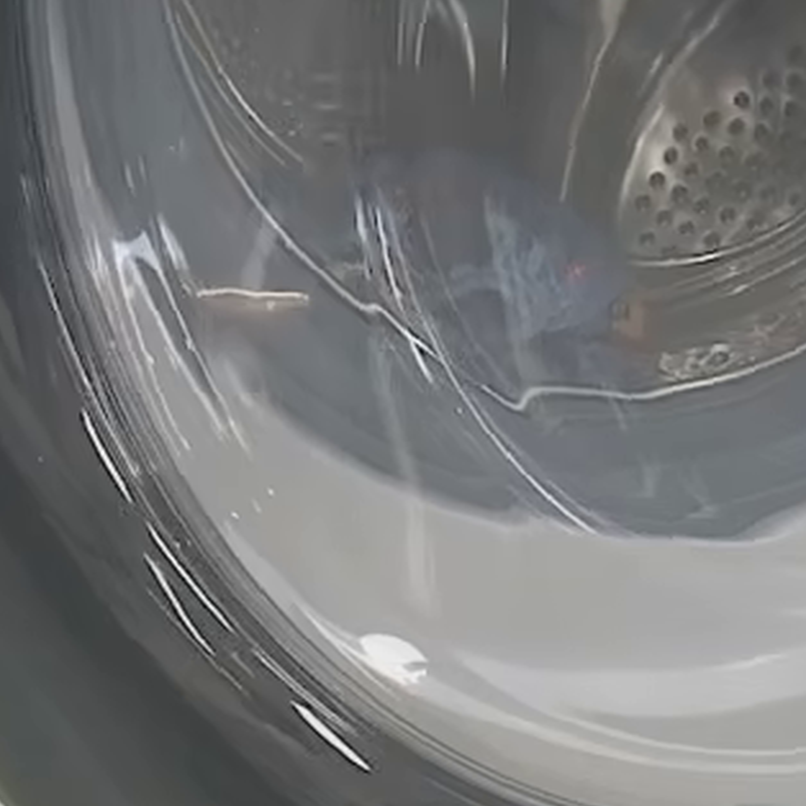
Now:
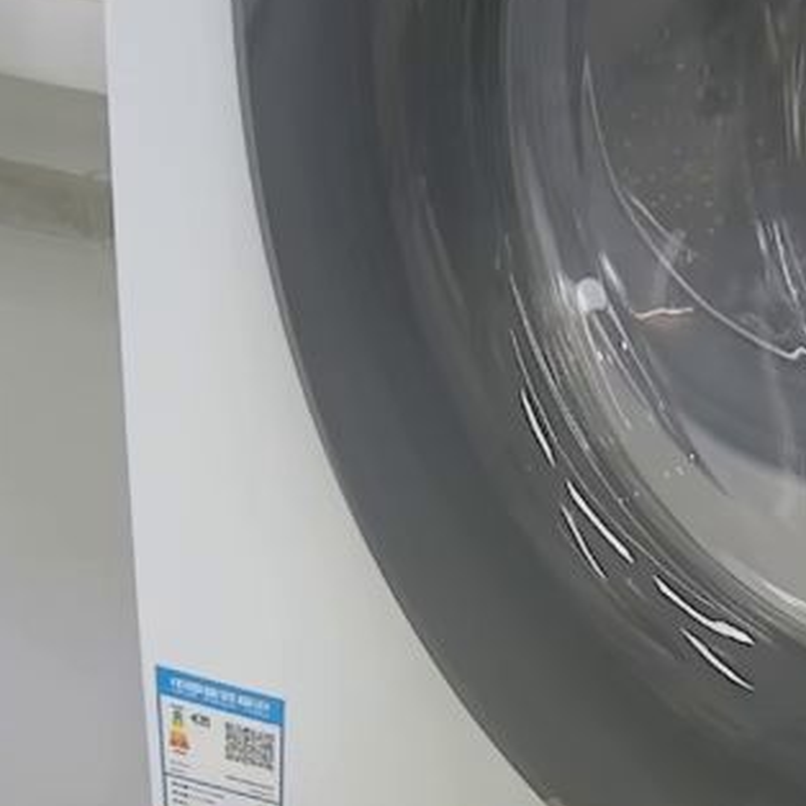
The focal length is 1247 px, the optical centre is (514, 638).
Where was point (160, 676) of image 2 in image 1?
out of view
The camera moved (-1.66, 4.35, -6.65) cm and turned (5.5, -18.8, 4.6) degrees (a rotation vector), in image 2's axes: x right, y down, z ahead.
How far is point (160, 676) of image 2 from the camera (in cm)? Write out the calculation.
In image 1: out of view, so can't triangulate
Depth by eye ≈ 57.7 cm
